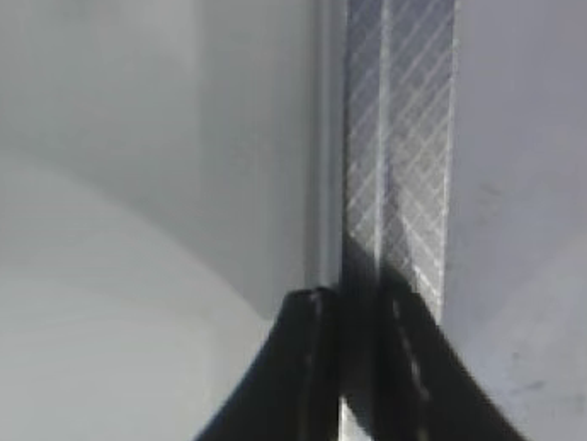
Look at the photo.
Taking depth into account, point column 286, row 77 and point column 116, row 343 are 5 cm apart.
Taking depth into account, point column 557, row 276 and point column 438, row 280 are 2 cm apart.
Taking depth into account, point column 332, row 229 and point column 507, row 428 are 5 cm apart.
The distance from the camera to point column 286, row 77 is 12 cm.
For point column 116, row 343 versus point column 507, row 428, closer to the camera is point column 507, row 428.
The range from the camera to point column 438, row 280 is 13 cm.
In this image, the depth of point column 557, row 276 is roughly 14 cm.
